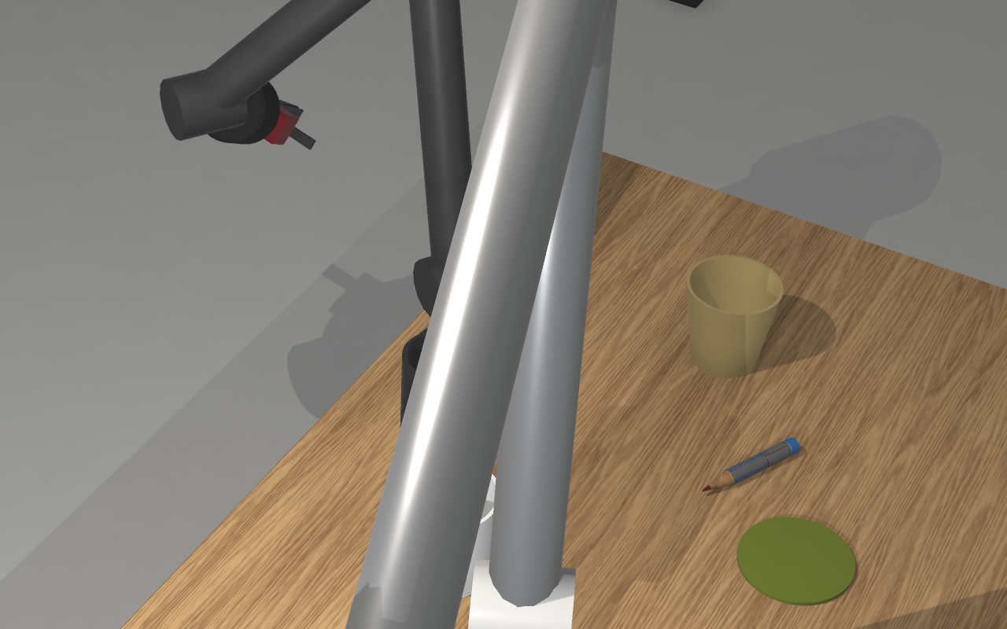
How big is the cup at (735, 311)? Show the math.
True span ≈ 11.4 cm
Opposite edges: (735, 255), (735, 377)
Span in the image = 377 - 255 = 122 px
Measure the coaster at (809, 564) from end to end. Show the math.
True span ≈ 9.7 cm
Opposite edges: (738, 547), (853, 575)
Span in the image = sqrt((853 - 738)^2 + (575 - 547)^2) = 118 px
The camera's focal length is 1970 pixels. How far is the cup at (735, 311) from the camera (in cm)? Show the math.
Depth = focal length * true span / span in the image = 1970 * 11.4 / 122 = 184.1 cm
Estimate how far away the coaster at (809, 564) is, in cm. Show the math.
Depth = focal length * true span / span in the image = 1970 * 9.7 / 118 = 161.9 cm
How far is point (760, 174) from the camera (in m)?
3.232
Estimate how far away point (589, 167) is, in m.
1.235
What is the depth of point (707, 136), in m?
3.311
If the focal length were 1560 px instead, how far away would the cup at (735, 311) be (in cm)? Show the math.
Depth = focal length * true span / span in the image = 1560 * 11.4 / 122 = 145.8 cm
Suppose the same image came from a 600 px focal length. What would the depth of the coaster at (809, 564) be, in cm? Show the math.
Depth = focal length * true span / span in the image = 600 * 9.7 / 118 = 49.3 cm
